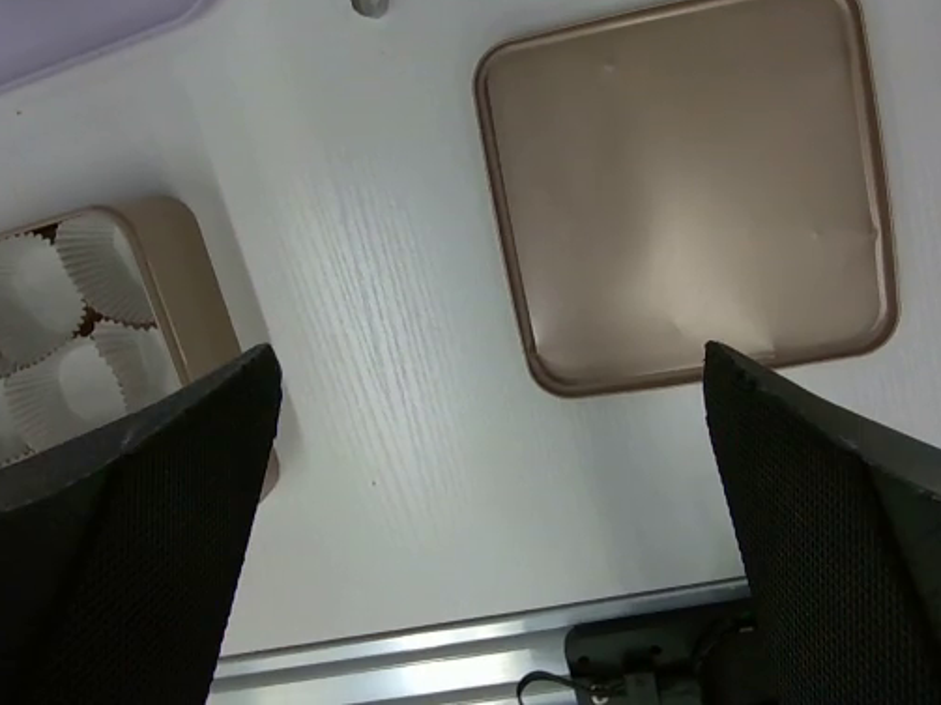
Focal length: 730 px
If this image were rotated 180 degrees, which side of the gripper would the paper cup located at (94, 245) be on, right or left? right
Suppose the gripper grabbed at its current spot and missed the paper cup; from the camera's view, was the paper cup to the left or right of the miss? left
